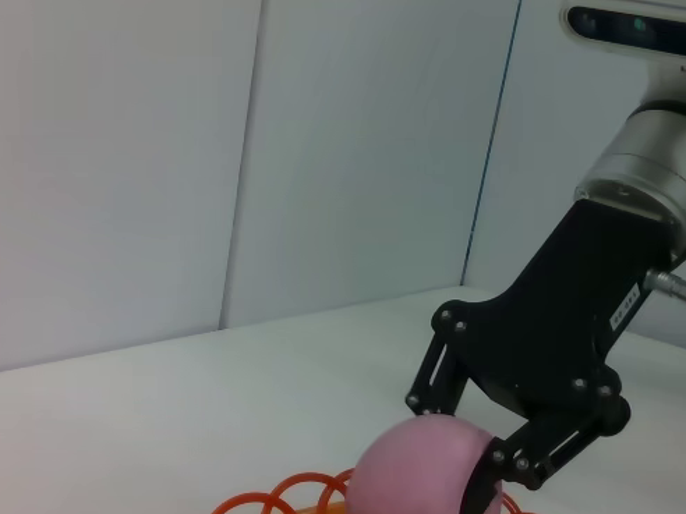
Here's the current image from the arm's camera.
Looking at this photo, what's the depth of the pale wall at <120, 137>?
~20.7 in.
